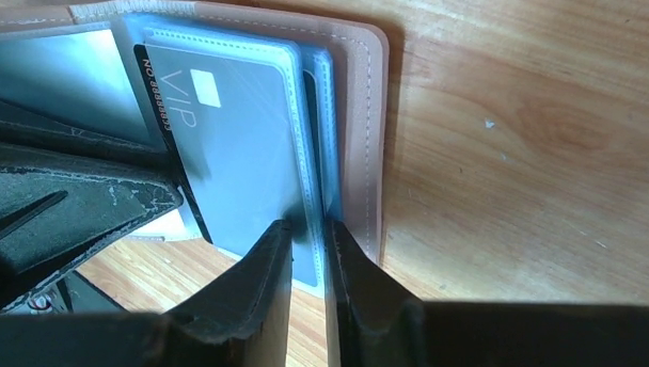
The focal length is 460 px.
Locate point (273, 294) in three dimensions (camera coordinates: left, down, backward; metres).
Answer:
(0.010, 0.021, -0.087)

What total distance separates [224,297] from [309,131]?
5.6cm

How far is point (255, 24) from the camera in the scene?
122 millimetres

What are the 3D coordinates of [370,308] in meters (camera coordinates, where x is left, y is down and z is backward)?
(-0.008, 0.021, -0.077)

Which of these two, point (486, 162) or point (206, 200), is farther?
point (206, 200)

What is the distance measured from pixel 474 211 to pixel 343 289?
0.051 m

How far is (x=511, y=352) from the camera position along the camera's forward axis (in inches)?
1.27

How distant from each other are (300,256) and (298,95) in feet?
0.202

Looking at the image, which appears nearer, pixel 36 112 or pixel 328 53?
pixel 328 53

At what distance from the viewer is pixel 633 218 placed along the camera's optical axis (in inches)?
3.96

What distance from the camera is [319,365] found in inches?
8.57

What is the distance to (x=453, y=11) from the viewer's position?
0.098 metres

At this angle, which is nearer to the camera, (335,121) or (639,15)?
(639,15)

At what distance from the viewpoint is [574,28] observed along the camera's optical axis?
0.087 m

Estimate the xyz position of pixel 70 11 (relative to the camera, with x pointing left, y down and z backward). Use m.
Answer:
(0.075, -0.051, -0.131)

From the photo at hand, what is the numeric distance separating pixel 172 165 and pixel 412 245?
0.085m

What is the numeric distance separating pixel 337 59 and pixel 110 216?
0.093 m

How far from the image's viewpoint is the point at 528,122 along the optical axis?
102 millimetres

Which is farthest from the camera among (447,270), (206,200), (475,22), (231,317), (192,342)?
(206,200)

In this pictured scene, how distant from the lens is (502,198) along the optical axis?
0.116 meters

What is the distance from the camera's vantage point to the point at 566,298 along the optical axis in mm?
121

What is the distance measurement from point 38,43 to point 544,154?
0.479 ft

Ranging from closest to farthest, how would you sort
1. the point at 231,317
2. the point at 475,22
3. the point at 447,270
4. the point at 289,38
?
the point at 231,317, the point at 475,22, the point at 289,38, the point at 447,270
